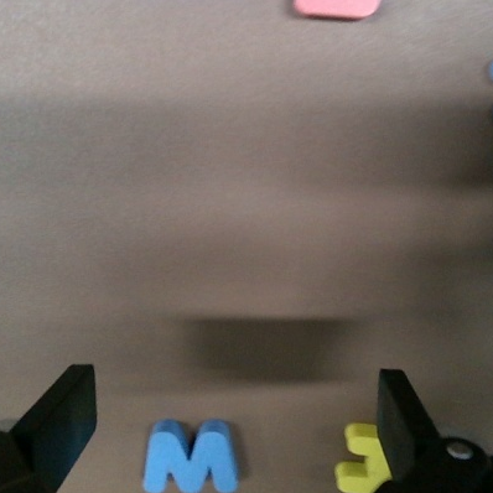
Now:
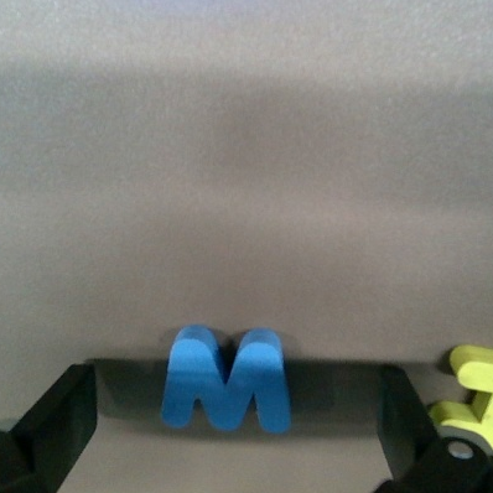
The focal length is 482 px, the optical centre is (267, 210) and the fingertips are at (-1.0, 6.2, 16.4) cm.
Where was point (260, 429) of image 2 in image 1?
[215, 490]
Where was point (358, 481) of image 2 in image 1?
out of view
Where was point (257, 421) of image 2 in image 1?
[213, 486]
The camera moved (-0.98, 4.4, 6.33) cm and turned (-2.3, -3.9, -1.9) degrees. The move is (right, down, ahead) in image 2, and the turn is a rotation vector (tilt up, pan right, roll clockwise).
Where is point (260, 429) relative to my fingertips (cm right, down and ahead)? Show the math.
In image 1: (215, 490)
Lens distortion: small, but there's too little parallax to triangulate reliably
Estimated depth ≈ 15.0 cm
Right of the camera = (x − centre x) × depth ÷ focal length = (260 − 267) × 15.0 ÷ 482 = -0.2 cm
Down from the camera = (y − centre y) × depth ÷ focal length = (429 − 210) × 15.0 ÷ 482 = 6.8 cm
Offset = (right, down, depth) − fingertips = (-0.2, 6.8, 15.0) − (-1.0, 6.2, 16.4) = (0.8, 0.6, -1.4) cm
Between the fingers? yes
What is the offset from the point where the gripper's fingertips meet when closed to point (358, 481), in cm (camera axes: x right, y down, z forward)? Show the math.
In image 1: out of view, so can't triangulate
Estimated depth ≈ 15.5 cm
Right of the camera = (x − centre x) × depth ÷ focal length = (358 − 267) × 15.5 ÷ 482 = 2.9 cm
Down from the camera = (y − centre y) × depth ÷ focal length = (481 − 210) × 15.5 ÷ 482 = 8.7 cm
Offset = (right, down, depth) − fingertips = (2.9, 8.7, 15.5) − (-1.0, 6.2, 16.4) = (3.9, 2.5, -0.9) cm
Between the fingers? no
